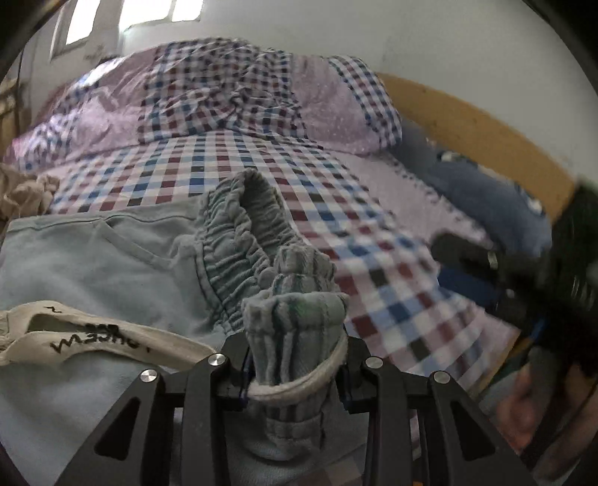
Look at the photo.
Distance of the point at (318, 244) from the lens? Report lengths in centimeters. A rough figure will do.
The point at (318, 244) sits about 28 cm away.
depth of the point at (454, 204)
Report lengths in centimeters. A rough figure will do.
The depth is 56 cm.
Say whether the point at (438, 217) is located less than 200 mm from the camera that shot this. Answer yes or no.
no
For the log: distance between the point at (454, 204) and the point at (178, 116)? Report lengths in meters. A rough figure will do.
It comes to 0.85 m.
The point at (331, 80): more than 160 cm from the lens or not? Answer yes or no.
no
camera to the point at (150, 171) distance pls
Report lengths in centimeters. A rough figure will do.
About 34 cm.
